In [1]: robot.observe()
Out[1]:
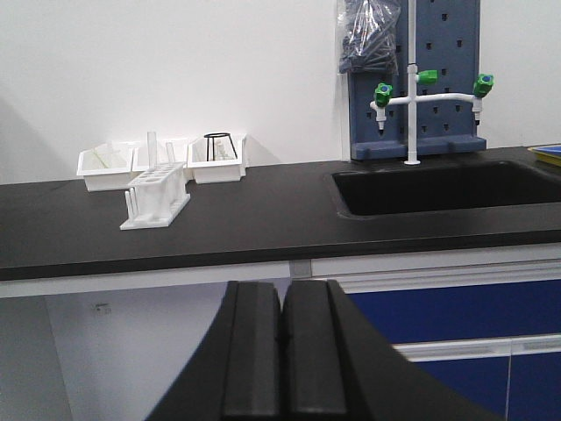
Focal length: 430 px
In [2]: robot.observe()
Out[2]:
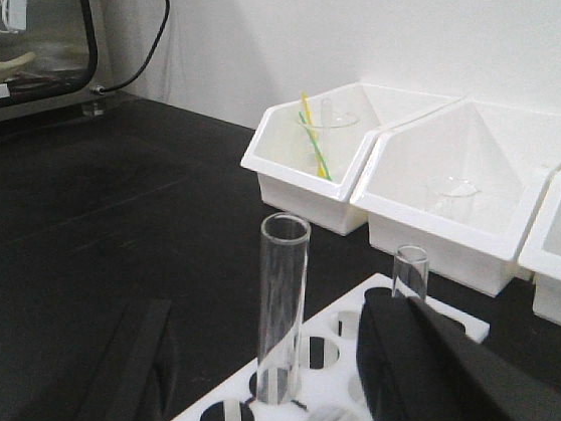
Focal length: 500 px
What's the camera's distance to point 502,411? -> 0.2 ft
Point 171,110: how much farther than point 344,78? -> 1.0 ft
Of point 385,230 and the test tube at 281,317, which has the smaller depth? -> the test tube at 281,317
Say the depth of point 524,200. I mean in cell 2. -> 1.3 ft
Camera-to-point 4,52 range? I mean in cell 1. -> 4.5 ft
